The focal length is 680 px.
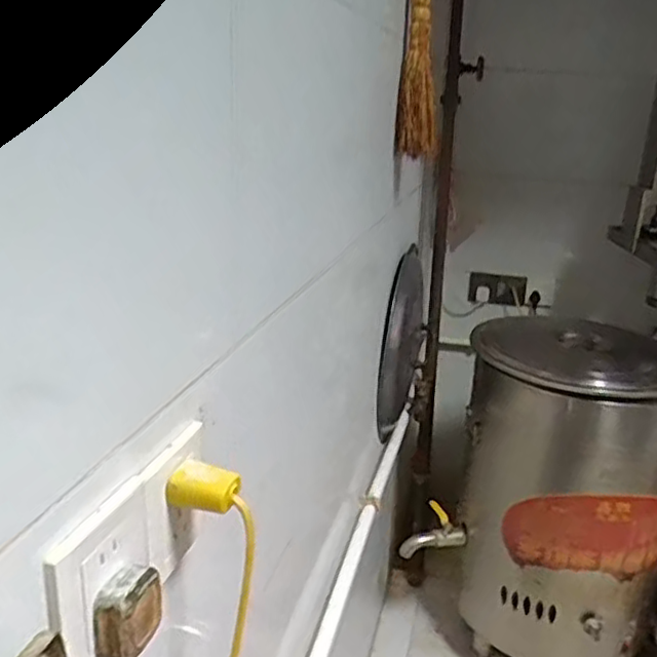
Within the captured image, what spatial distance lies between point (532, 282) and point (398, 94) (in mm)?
1159

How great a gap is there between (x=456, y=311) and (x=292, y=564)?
1.331 meters

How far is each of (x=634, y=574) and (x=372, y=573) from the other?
2.202ft

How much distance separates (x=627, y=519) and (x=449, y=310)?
0.952 metres

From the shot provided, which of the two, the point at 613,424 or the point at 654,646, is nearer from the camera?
the point at 613,424

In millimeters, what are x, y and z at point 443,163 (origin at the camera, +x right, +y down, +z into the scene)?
(299, -426, 1750)

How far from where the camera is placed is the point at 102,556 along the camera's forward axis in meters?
0.385

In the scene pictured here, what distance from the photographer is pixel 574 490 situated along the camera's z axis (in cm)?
146.0

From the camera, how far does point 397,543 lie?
6.393 feet

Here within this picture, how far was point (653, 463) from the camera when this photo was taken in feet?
4.592

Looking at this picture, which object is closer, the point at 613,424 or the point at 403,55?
the point at 403,55

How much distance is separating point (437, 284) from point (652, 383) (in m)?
0.623

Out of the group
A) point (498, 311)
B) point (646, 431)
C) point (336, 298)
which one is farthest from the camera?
point (498, 311)

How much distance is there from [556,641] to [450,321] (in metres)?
0.998

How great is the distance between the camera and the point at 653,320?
80.70 inches

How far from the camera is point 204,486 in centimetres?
45.2

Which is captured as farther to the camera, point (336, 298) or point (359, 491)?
point (359, 491)

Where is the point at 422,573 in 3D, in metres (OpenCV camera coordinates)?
(0.270, 0.702, 1.959)

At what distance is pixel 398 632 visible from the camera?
179.7 centimetres

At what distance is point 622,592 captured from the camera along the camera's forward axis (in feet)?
4.872

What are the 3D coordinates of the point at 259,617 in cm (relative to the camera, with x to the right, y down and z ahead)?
(-9.3, 39.1, 93.6)

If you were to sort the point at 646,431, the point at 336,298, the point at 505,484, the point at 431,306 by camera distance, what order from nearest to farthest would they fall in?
the point at 336,298
the point at 646,431
the point at 505,484
the point at 431,306

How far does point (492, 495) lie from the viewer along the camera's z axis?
1553 mm
